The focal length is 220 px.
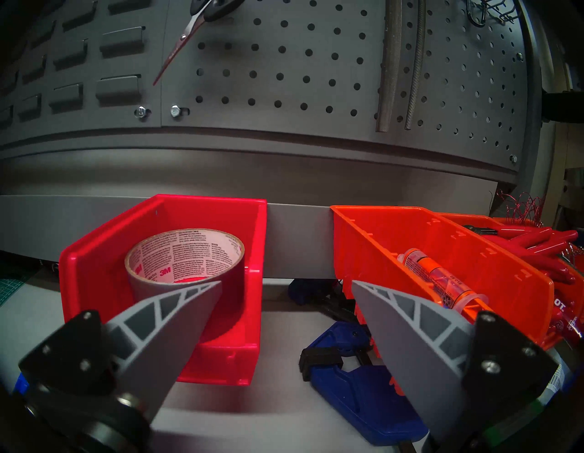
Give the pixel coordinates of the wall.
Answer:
(284, 157)

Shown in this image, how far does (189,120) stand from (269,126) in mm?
79

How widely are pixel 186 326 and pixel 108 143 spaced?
0.759 ft

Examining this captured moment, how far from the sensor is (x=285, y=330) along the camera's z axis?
0.874 ft

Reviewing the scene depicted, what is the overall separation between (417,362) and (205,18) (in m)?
0.25

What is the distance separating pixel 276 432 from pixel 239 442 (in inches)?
1.23

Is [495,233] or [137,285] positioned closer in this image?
[137,285]

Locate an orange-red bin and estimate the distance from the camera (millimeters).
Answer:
(442, 253), 177 millimeters

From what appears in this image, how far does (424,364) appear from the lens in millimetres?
61

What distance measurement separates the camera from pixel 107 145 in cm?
20.7

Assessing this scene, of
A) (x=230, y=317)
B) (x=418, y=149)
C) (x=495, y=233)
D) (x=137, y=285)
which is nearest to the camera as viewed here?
(x=137, y=285)

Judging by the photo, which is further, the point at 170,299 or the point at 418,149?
the point at 418,149

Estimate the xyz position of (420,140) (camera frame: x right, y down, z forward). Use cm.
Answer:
(14.5, -9.2, 22.8)

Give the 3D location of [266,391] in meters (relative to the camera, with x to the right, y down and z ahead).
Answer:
(-0.020, 0.156, 0.191)

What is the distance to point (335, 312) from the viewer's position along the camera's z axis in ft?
0.93

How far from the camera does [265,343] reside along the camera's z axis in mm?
245

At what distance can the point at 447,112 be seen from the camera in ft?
0.72

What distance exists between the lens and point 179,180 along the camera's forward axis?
328 millimetres

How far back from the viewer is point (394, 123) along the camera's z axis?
0.22 m
